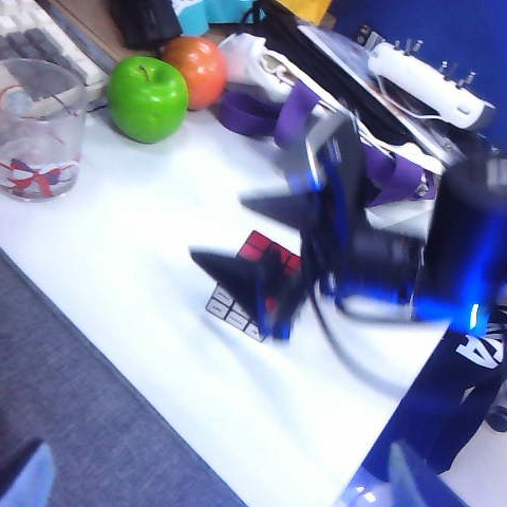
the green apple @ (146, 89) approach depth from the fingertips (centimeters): 41
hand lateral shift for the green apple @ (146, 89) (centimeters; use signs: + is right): -11
